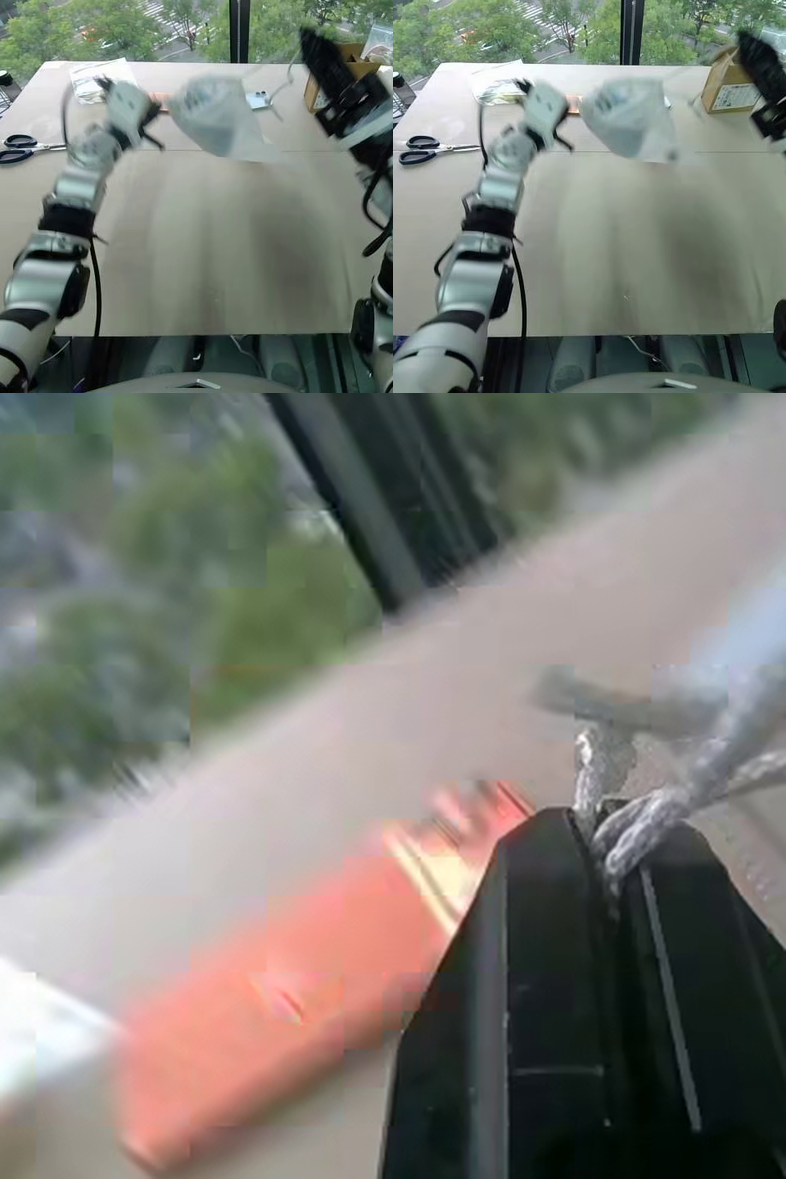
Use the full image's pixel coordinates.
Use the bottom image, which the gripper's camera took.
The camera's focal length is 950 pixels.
From point [561, 817], how far is point [397, 1126], in mm? No need to be exact. Leave out the unit. -> 35
From point [776, 1007], how far is point [700, 964], in mm? No need to be exact. Leave out the unit. -> 6
From point [604, 814], how far is point [707, 978], in mm? No need to be exact. Leave out the unit. -> 27
From the camera, how far is point [561, 817], in mm? No need to be exact. Leave out the unit. -> 87
distance from camera to point [410, 1086], in mm? No need to be exact. Leave out the unit. -> 64
Give me the depth of point [707, 978]. Report lengths in mm. No need to be exact. Leave out the unit. -> 66
